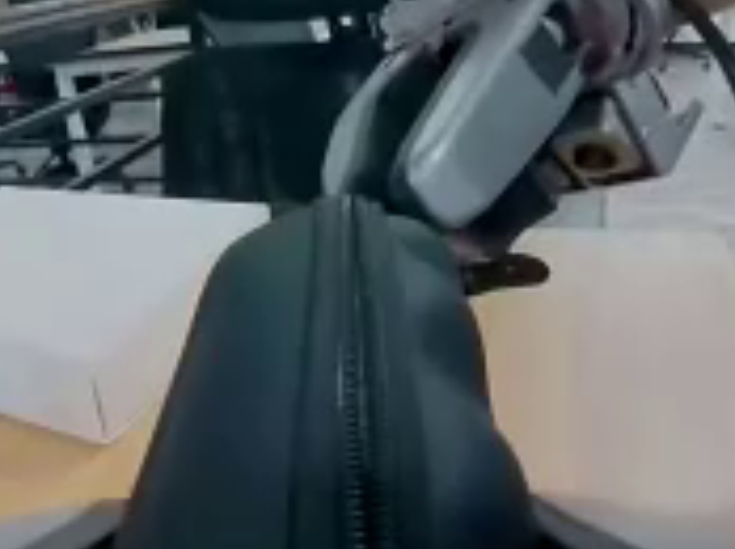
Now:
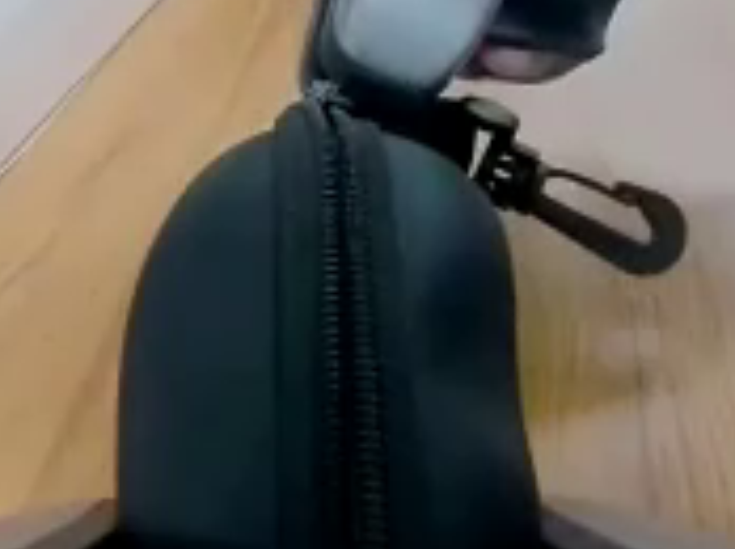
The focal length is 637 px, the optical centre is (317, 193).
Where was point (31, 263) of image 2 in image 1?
hidden
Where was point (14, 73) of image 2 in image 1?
[145, 352]
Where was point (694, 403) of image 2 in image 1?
out of view
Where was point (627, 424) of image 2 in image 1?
out of view
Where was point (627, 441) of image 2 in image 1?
out of view
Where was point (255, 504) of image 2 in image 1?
on the gripper
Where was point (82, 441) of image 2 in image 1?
out of view
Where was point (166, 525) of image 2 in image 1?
on the gripper
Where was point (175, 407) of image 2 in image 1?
on the gripper
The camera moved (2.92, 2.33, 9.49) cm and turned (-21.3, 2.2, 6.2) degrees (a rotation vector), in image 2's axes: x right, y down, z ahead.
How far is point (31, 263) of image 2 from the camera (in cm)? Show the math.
Same point in image 1: hidden, so can't triangulate
Depth by eye ≈ 23.8 cm
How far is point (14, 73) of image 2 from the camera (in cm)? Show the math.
Same point in image 1: (145, 352)
Lens distortion: too large to triangulate
Depth by eye ≈ 28.6 cm
